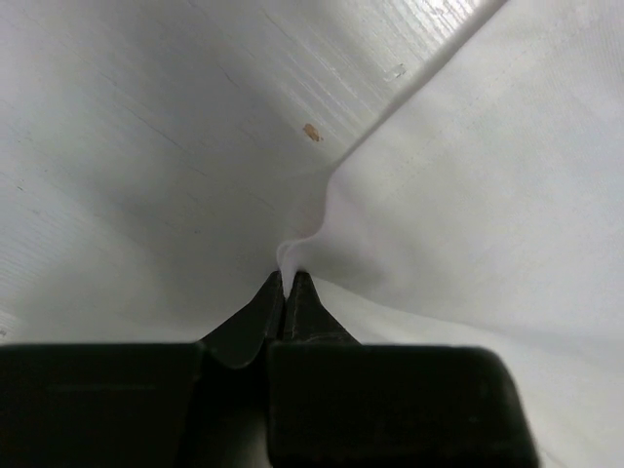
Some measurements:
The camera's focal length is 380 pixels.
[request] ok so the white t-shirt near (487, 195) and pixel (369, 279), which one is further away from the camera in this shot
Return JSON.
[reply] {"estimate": "pixel (369, 279)"}
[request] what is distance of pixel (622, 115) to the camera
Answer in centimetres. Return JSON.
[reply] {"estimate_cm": 11}
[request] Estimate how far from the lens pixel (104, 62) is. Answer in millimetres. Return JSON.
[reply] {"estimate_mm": 104}
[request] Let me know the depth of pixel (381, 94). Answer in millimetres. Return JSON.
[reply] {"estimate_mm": 109}
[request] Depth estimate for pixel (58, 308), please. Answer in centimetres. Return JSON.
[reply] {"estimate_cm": 16}
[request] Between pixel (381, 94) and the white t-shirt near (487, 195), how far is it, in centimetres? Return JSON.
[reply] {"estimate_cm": 5}
